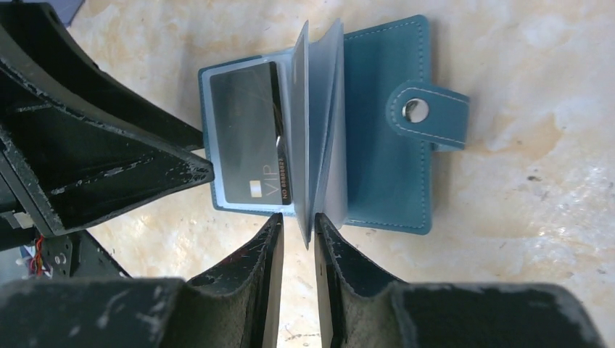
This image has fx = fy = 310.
the round metal snap seen at (415,110) grasp width = 10 millimetres
distant one of the black card seen at (246,97), the round metal snap seen at (415,110) = the black card
approx. length of the black card seen at (246,97) = 83 millimetres
